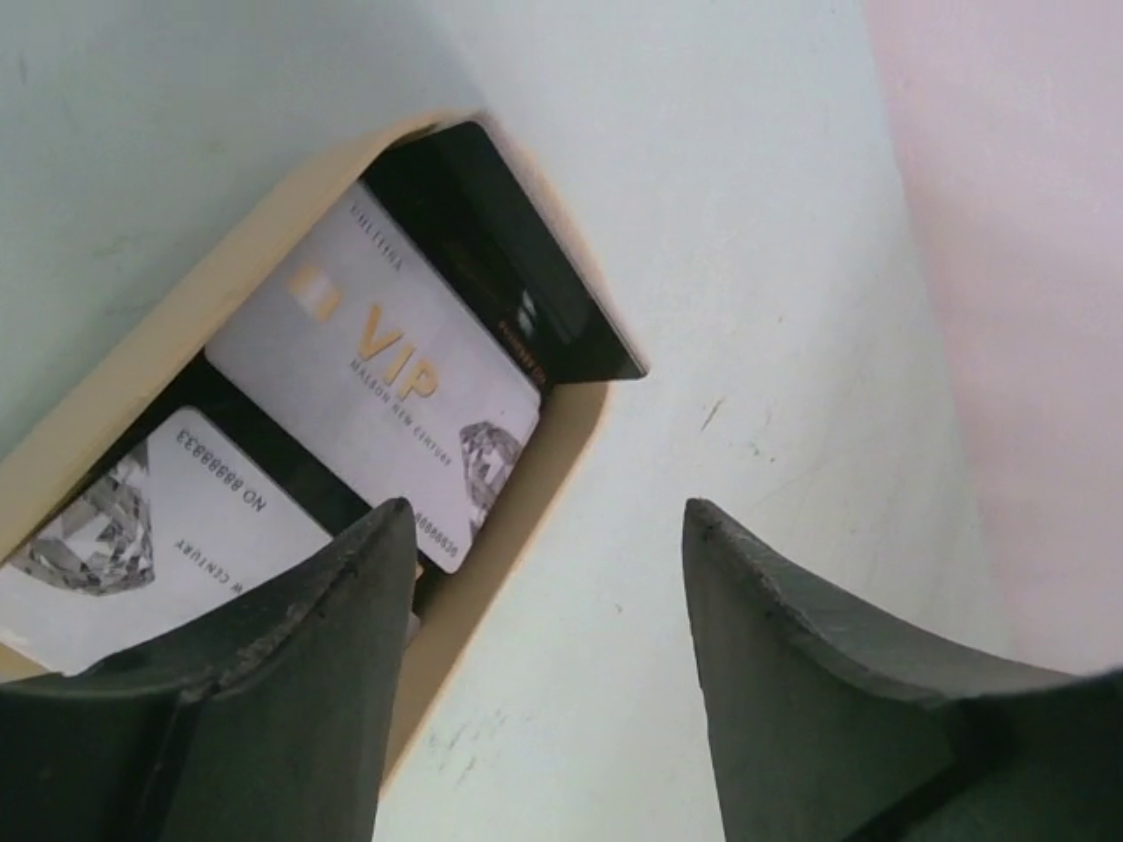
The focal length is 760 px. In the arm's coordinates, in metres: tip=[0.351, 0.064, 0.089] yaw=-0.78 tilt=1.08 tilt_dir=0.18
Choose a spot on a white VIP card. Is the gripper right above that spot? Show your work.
White VIP card: at (181, 530)
Going straight down, the gripper lands at: (408, 488)
Error right in the image ≈ -0.050 m
Error up in the image ≈ -0.003 m
Image right, in the arm's axes = (cos(yaw), sin(yaw)) = (cos(-0.78), sin(-0.78)) = (0.711, -0.703)
Image up, in the arm's axes = (-sin(yaw), cos(yaw)) = (0.703, 0.711)
Move = error right * image right + error up * image up = -0.050 * (0.711, -0.703) + (-0.003) * (0.703, 0.711) = (-0.038, 0.033) m
New position = tip + move = (0.351, 0.064) + (-0.038, 0.033) = (0.313, 0.097) m
Distance to move = sqrt((-0.038)^2 + 0.033^2) = 0.050 m
Lined up (within 0.02 m)? 0.050 >= 0.02, so no
